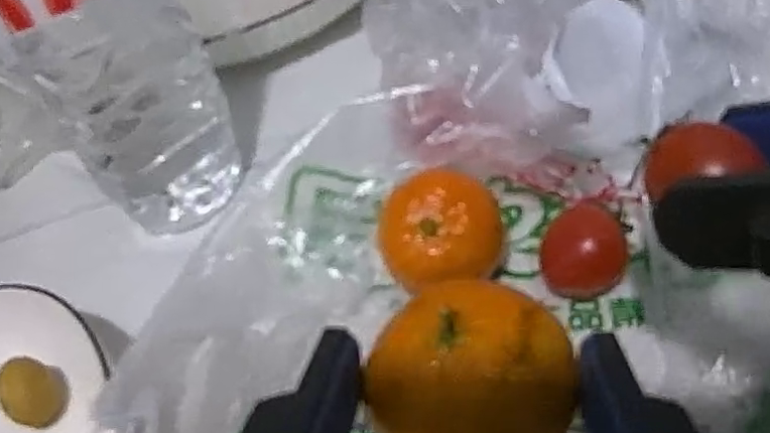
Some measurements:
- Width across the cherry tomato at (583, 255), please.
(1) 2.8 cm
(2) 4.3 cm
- (1)
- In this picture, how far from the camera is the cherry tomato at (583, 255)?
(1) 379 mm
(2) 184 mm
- (2)
